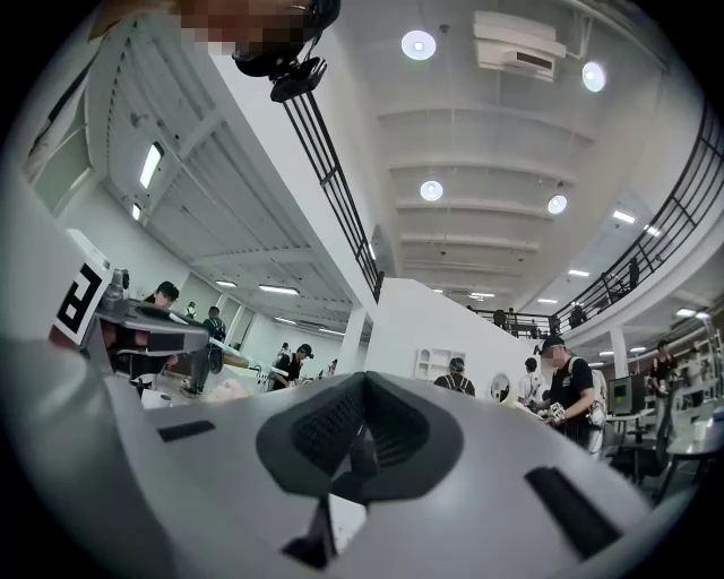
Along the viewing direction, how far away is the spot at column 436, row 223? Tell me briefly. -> That's 5.96 m.
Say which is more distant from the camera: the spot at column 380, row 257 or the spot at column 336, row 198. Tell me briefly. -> The more distant is the spot at column 380, row 257.
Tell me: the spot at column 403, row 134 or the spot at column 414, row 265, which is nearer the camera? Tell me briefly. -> The closer one is the spot at column 403, row 134.
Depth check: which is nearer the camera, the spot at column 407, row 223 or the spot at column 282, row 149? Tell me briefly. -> It looks like the spot at column 282, row 149 is nearer.
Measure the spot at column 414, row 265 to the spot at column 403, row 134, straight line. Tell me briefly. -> 5.61 m or so.
